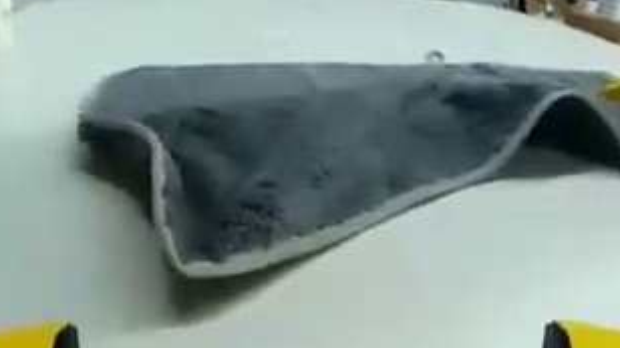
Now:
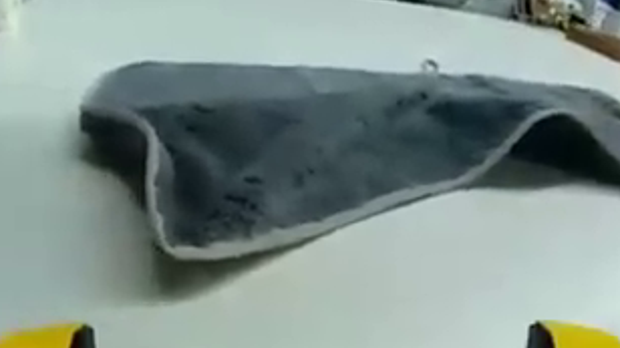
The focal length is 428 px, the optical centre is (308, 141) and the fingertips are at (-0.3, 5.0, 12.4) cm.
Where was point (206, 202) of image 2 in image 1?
[216, 211]
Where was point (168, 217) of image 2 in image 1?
[178, 230]
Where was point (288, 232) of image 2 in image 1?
[307, 239]
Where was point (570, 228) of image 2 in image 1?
[586, 218]
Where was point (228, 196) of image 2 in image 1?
[242, 203]
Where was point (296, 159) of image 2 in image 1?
[310, 160]
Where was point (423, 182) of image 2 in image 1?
[444, 176]
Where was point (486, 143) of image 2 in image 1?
[503, 129]
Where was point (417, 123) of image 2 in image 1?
[431, 114]
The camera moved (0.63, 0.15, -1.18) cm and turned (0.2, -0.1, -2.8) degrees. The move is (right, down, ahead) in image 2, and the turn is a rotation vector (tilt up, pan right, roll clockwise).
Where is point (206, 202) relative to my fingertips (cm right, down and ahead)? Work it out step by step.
Match in image 1: (216, 211)
Lens distortion: small
Corrected for the turn = (216, 211) rotated by (-0.2, 0.1, 2.8) degrees = (213, 208)
Disparity in x = 213 − 206 = 7 px, too small to triangulate
Estimated depth ≈ 20.6 cm
Right of the camera = (x − centre x) × depth / focal length = (206 − 308) × 20.6 / 428 = -4.9 cm
Down from the camera = (y − centre y) × depth / focal length = (202 − 141) × 20.6 / 428 = 2.9 cm
From the fingertips = (right, down, depth) − fingertips = (-4.9, 2.9, 20.6) − (-0.3, 5.0, 12.4) = (-4.6, -2.1, 8.2) cm
Between the fingers? no
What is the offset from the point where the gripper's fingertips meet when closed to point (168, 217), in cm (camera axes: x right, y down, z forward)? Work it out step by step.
Match in image 1: (178, 230)
Lens distortion: small
Corrected for the turn = (178, 230) rotated by (-0.2, 0.1, 2.8) degrees = (174, 225)
Disparity in y = 225 − 217 = 8 px, too small to triangulate
Estimated depth ≈ 19.4 cm
Right of the camera ≈ -6.7 cm
Down from the camera ≈ 3.6 cm
From the fingertips = (right, down, depth) − fingertips = (-6.7, 3.6, 19.4) − (-0.3, 5.0, 12.4) = (-6.4, -1.4, 7.0) cm
Between the fingers? no
